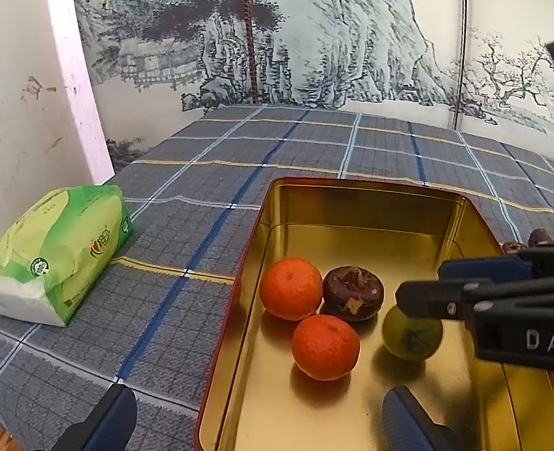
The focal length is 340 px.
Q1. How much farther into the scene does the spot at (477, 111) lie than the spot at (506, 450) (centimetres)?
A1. About 57 cm.

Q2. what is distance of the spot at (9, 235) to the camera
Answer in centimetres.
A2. About 22 cm.

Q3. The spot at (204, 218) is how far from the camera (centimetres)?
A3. About 34 cm.

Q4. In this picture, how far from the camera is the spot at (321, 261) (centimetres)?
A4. About 27 cm.

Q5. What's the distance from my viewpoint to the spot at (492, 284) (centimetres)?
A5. About 12 cm.

